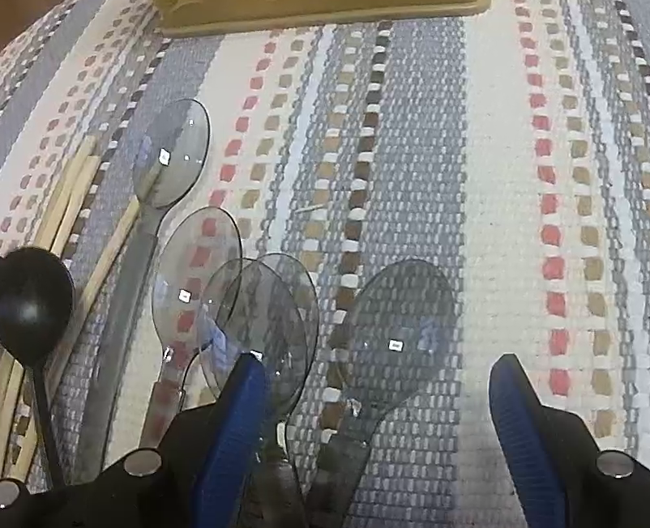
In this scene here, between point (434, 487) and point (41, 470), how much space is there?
0.465 ft

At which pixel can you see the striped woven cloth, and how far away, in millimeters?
(587,175), 163 millimeters

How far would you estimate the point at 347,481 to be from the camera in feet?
0.45

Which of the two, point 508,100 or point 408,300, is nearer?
point 408,300

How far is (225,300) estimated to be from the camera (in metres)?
0.17

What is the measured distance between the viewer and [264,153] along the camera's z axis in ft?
0.65

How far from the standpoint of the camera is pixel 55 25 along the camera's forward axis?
0.30m

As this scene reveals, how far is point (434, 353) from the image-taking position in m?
0.15

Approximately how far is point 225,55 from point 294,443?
18.8 centimetres

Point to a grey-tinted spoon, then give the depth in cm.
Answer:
(400, 321), 15.5 cm

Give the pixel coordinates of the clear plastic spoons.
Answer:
(254,304)

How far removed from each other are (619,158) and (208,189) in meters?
0.16

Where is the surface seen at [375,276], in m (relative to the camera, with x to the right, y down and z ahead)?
(0.017, 0.004, 0.164)

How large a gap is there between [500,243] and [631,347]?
0.06 m

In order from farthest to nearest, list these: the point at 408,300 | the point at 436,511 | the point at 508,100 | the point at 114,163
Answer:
the point at 114,163 → the point at 508,100 → the point at 408,300 → the point at 436,511

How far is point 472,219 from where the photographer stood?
0.17 m

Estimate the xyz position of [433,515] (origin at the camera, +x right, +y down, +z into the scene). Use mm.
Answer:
(29, 72, 127)

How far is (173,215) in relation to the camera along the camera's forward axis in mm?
193

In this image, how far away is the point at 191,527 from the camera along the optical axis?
0.234ft

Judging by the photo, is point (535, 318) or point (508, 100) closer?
point (535, 318)
